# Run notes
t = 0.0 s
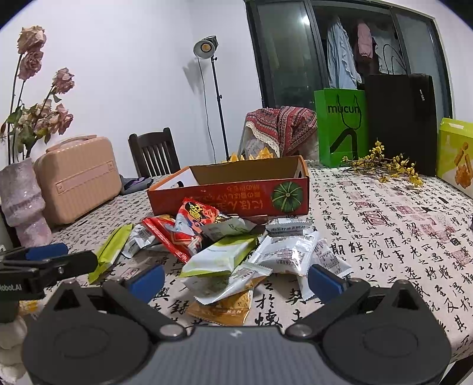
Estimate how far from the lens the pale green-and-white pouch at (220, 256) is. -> 22.3 cm
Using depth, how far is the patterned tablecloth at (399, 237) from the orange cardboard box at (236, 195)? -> 29.4 cm
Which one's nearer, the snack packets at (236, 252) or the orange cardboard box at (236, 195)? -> the snack packets
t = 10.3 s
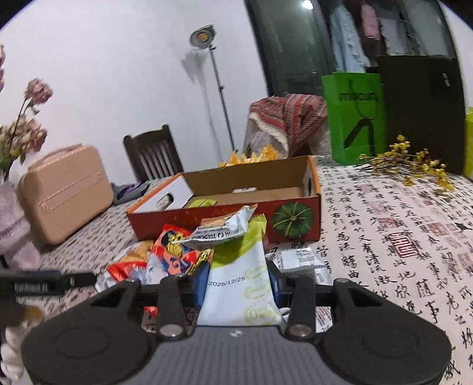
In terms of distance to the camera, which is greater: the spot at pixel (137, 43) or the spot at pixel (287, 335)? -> the spot at pixel (137, 43)
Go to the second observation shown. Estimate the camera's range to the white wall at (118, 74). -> 88.9 cm
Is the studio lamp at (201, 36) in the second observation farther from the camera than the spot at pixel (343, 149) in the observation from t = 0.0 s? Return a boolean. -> true
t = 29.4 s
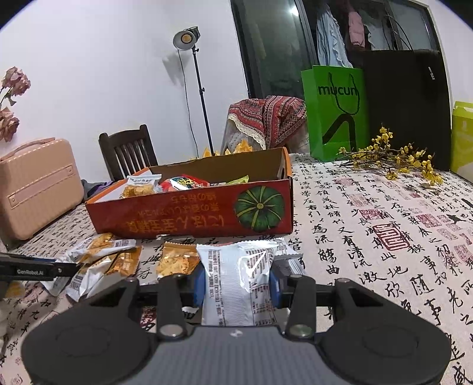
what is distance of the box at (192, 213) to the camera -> 27.8 cm
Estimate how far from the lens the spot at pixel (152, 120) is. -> 136.6 cm
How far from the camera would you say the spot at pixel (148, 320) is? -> 17.1 cm
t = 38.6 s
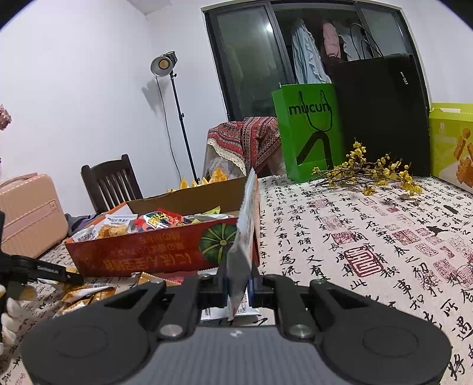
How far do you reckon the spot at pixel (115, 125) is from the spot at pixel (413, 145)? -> 151.1 cm
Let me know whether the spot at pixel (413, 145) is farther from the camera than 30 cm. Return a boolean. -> true
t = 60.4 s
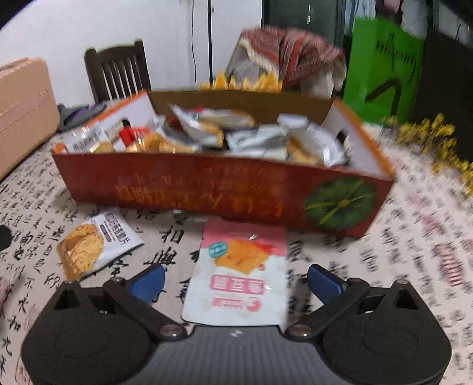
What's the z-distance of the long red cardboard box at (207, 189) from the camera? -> 17.1 cm
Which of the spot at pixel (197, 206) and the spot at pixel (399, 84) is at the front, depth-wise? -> the spot at pixel (197, 206)
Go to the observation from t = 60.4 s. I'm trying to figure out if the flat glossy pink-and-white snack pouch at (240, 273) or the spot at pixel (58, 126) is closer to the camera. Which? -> the flat glossy pink-and-white snack pouch at (240, 273)
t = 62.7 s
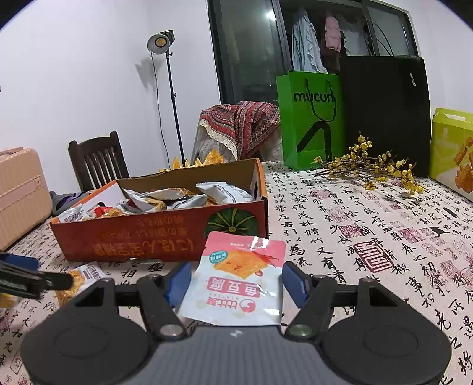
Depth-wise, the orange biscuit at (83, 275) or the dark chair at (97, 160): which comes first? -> the orange biscuit
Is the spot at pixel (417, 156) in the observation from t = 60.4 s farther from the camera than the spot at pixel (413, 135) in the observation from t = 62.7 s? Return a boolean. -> false
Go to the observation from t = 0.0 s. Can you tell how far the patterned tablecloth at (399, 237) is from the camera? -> 27.2 cm
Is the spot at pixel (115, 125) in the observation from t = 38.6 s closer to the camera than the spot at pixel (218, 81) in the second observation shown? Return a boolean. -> true
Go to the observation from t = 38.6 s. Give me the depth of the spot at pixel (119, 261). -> 28.9 cm
